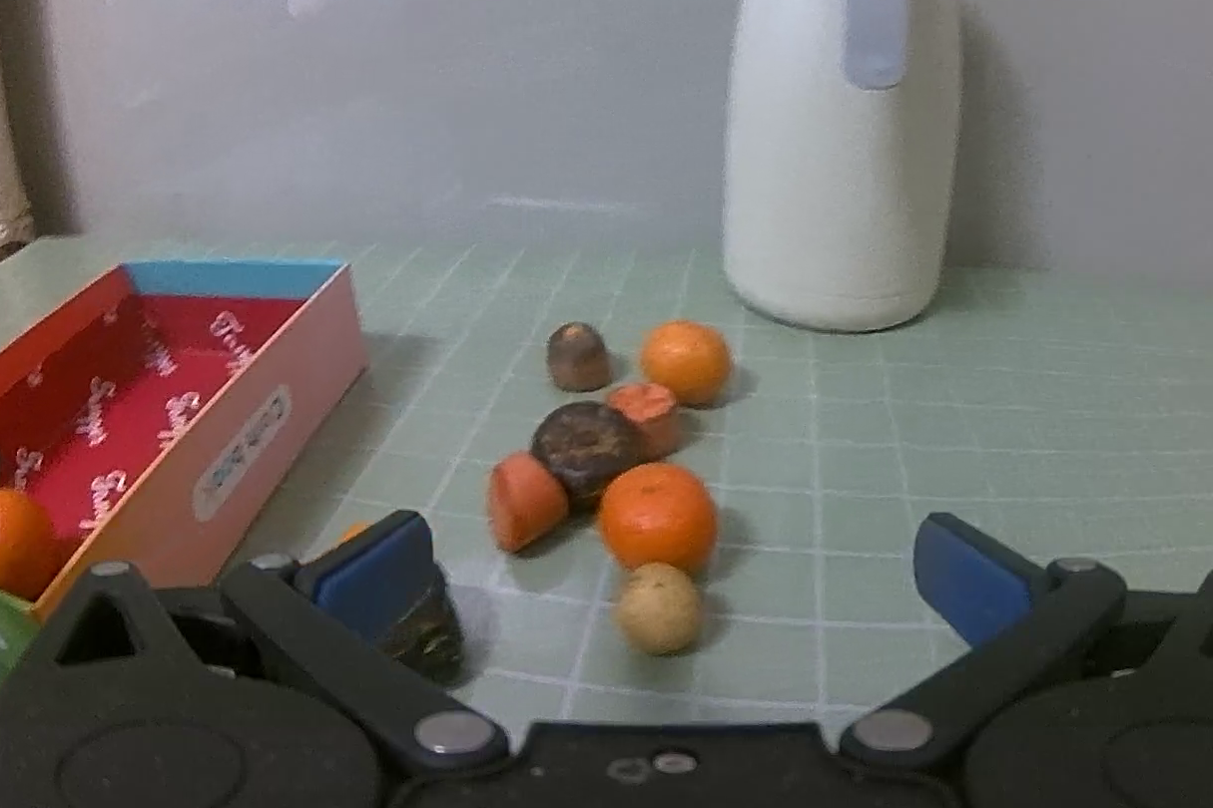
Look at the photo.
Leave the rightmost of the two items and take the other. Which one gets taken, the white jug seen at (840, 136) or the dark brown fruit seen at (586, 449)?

The dark brown fruit.

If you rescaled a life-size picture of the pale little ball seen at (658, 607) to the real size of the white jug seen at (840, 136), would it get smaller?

No.

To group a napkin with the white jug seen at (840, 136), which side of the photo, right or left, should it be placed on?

Right.

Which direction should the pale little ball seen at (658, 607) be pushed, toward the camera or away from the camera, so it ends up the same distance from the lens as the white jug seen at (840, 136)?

Away from the camera.

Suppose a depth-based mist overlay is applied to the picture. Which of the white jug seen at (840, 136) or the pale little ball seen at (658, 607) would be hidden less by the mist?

The pale little ball.

